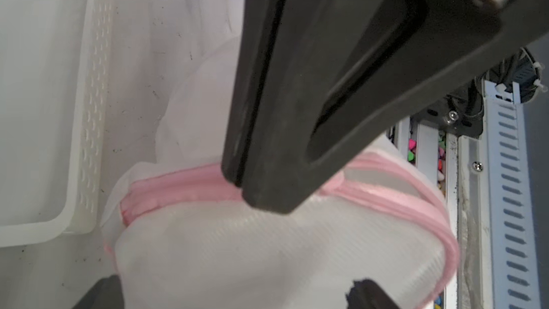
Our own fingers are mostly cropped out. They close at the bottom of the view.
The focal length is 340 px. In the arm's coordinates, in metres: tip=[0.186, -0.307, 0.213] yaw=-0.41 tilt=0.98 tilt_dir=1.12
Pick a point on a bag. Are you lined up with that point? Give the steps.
Bag: at (236, 277)
Going straight down, the gripper lands at: (235, 300)
Error right in the picture ≈ 0.000 m
Error up in the picture ≈ 0.007 m
Picture right, in the arm's axes = (cos(yaw), sin(yaw)) = (cos(-0.41), sin(-0.41)) = (0.917, -0.399)
Picture up, in the arm's axes = (-sin(yaw), cos(yaw)) = (0.399, 0.917)
Move = error right × picture right + error up × picture up = 0.000 × (0.917, -0.399) + 0.007 × (0.399, 0.917) = (0.003, 0.006) m
New position = tip + move = (0.186, -0.307) + (0.003, 0.006) = (0.189, -0.301) m
Length of the move = √(0.003² + 0.006²) = 0.007 m
Lined up (within 0.02 m)? 0.007 < 0.02, so yes
